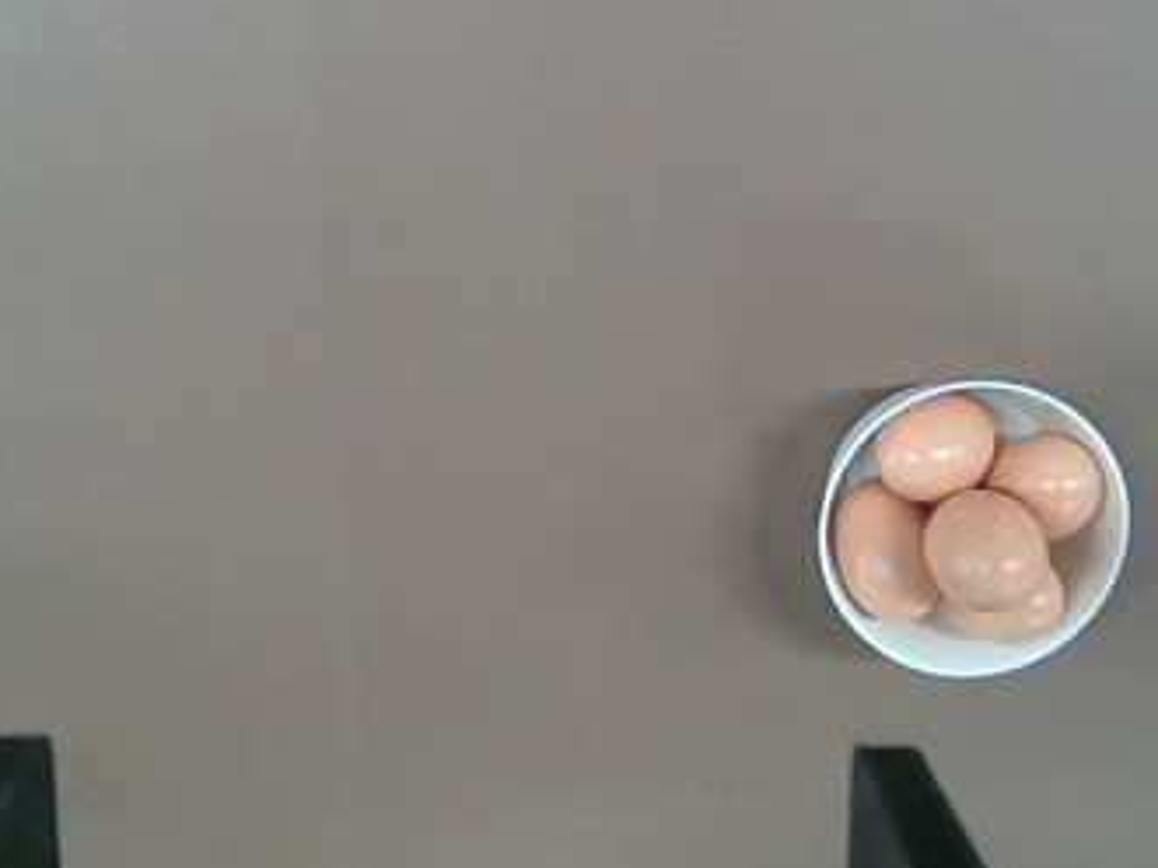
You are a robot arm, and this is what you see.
Q: Does the egg at pixel [876, 523] fit in 2 cm of space side to side?
A: no
Q: Give me the direct distance from the bowl at pixel [1093, 554] to the egg at pixel [876, 523]. (Unit: cm) Number only.
A: 9
Q: Work out how long the egg at pixel [876, 523] is. (Unit: cm) Number only.
A: 5
Q: Estimate the camera's range to the egg at pixel [876, 523]. (Unit: cm) Number only.
A: 51
